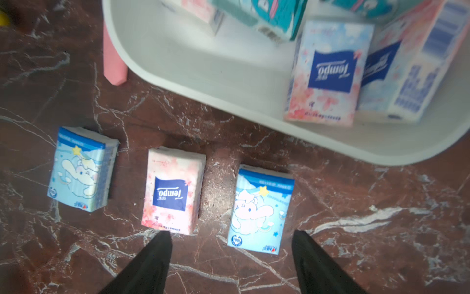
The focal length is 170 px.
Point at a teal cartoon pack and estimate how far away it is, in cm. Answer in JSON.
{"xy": [271, 16], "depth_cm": 12.5}
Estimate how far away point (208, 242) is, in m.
0.194
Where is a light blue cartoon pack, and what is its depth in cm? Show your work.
Location: (265, 188)
Endpoints: (251, 250), (267, 170)
Apparent span = √((267 - 251)² + (250 - 170)²) = 82 px
Real span ≈ 7.4 cm
Depth = focal length × real span / apparent span = 170 × 7.4 / 82 = 15.3 cm
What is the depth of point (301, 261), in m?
0.085
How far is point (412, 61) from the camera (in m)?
0.106
